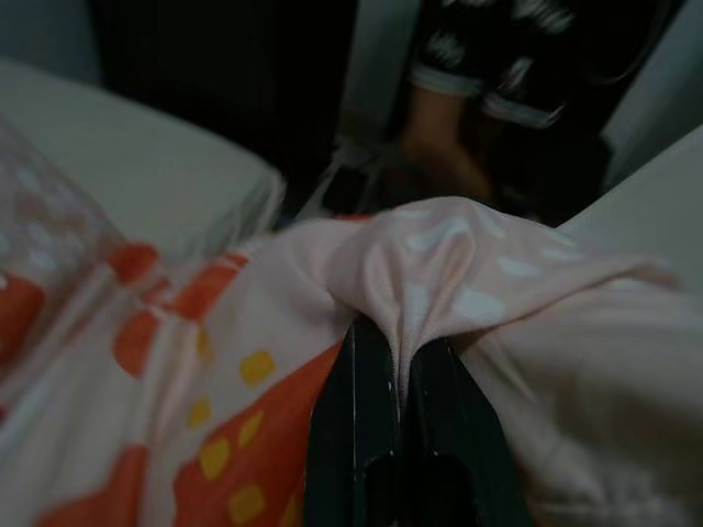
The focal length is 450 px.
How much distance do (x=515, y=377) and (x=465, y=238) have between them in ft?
0.111

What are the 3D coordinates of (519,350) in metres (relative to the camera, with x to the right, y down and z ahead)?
(0.034, 0.019, 0.089)

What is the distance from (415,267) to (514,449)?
0.041 metres

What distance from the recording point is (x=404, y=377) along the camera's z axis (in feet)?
0.265

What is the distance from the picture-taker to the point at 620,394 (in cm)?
7.4

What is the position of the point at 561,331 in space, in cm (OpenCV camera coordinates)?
(4.3, 1.5, 9.0)

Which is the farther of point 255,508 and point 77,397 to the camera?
point 77,397

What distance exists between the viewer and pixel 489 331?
94 mm

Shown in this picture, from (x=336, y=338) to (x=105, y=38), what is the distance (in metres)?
1.045

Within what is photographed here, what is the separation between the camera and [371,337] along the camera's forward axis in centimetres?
8.9

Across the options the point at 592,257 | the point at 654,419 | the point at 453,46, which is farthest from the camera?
the point at 453,46

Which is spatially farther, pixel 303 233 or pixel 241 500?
pixel 303 233

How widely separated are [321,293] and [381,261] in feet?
0.068

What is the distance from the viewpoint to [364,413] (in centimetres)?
7.2

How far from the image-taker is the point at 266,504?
86mm

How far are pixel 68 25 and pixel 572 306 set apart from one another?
110.0 centimetres

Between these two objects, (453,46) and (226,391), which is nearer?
(226,391)

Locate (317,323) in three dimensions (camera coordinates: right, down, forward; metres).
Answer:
(-0.009, 0.017, 0.114)

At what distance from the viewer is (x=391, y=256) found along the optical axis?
0.103 m

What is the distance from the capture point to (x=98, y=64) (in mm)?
935

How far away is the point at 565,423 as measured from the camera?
79 millimetres

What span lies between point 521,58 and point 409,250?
792 millimetres

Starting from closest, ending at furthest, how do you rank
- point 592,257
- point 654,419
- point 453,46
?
1. point 654,419
2. point 592,257
3. point 453,46
